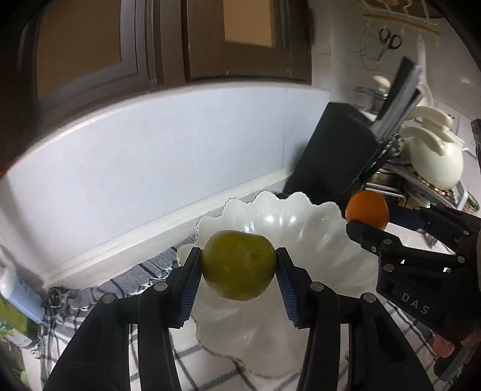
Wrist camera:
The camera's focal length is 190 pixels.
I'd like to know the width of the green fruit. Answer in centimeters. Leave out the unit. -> 4.2
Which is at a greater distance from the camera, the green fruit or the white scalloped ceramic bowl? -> white scalloped ceramic bowl
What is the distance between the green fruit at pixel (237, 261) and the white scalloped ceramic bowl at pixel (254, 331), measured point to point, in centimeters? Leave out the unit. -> 16.2
